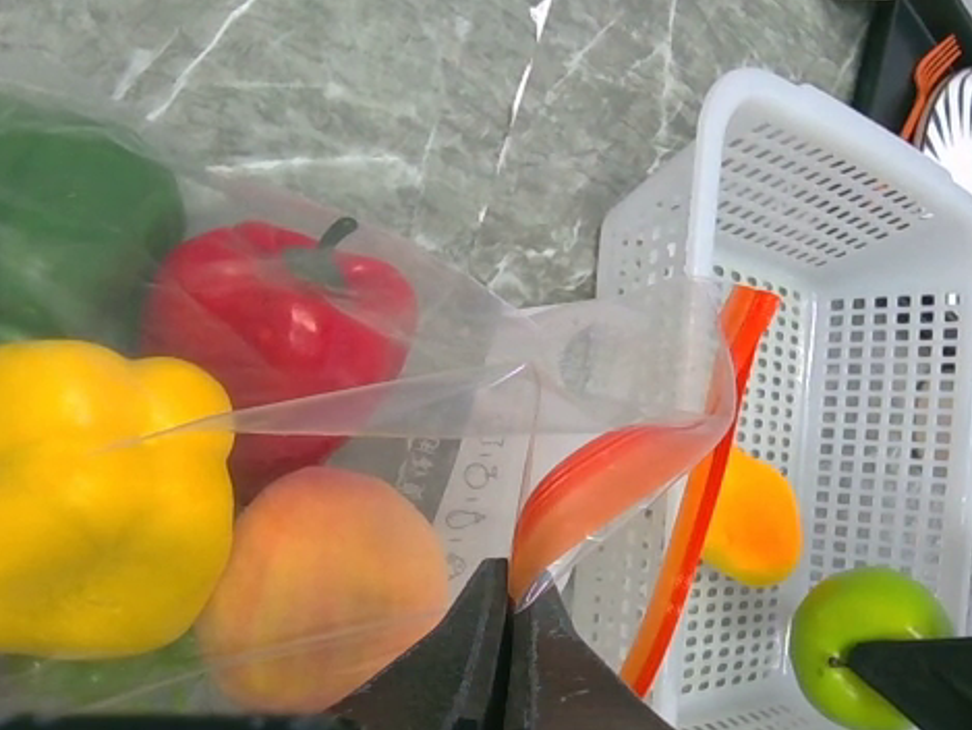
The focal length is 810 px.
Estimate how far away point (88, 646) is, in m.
0.20
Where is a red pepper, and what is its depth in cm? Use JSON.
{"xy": [287, 316], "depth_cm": 24.7}
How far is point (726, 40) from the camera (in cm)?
47.2
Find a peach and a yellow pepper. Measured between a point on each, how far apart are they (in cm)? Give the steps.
Peach: at (332, 585), depth ≈ 22.8 cm
Yellow pepper: at (54, 534), depth ≈ 17.9 cm
Gap across the image ≈ 5.2 cm
Depth gap = 22.8 - 17.9 = 4.9 cm
Total distance = √(gap across the image² + depth gap²) = √(5.2² + 4.9²) = 7.1 cm
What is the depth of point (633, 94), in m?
0.43
